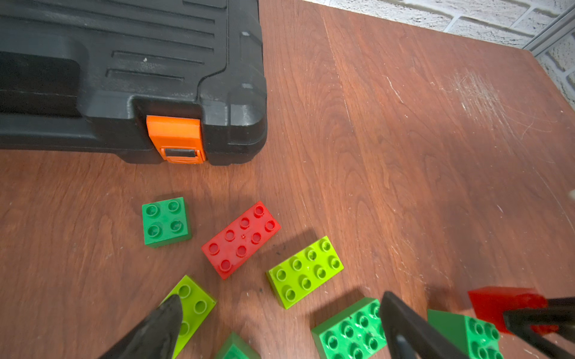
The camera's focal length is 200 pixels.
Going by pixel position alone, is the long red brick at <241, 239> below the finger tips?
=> no
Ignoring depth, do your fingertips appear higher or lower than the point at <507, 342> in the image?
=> higher
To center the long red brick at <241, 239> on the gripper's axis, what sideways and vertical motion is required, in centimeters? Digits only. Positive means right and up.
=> -3.6, -3.1
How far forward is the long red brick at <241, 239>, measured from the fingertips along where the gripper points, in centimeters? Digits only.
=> 7.5
